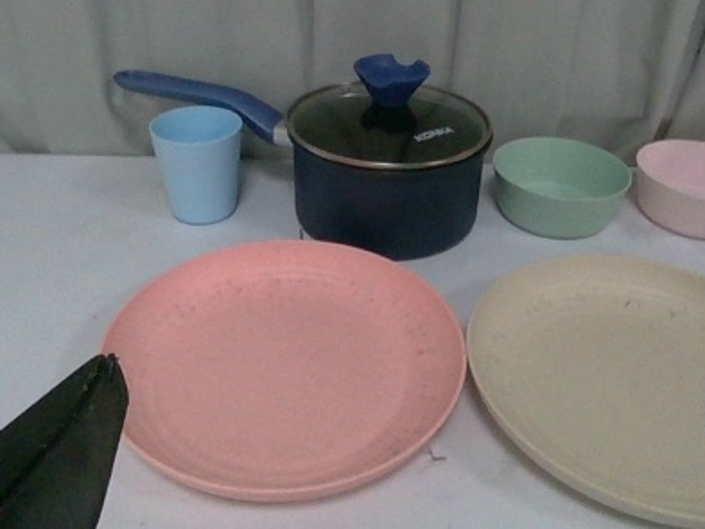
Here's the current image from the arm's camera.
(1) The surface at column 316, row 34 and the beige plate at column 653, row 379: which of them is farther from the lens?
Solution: the surface at column 316, row 34
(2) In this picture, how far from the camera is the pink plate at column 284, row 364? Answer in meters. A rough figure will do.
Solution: approx. 0.47 m
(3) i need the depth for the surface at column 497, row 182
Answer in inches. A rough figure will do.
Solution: approx. 24 in
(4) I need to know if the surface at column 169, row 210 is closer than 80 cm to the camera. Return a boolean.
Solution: true
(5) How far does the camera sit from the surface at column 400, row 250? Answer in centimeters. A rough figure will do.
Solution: approx. 57 cm
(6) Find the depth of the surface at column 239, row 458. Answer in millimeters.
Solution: approx. 404 mm
